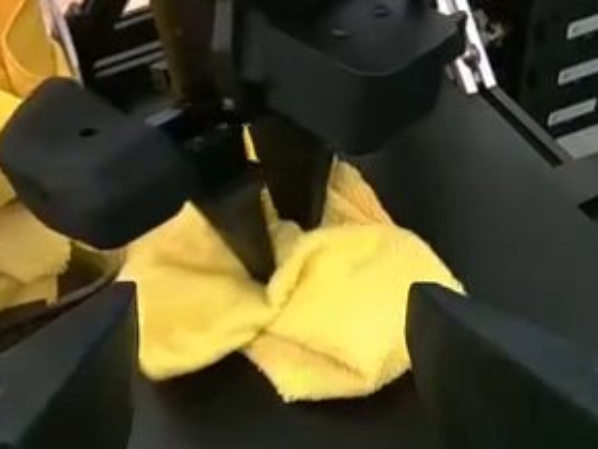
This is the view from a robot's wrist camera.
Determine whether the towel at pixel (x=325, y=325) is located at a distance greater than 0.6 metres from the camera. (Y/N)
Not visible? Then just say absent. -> N
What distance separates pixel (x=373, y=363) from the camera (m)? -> 0.257 metres
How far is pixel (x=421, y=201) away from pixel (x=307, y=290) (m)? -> 0.097 metres
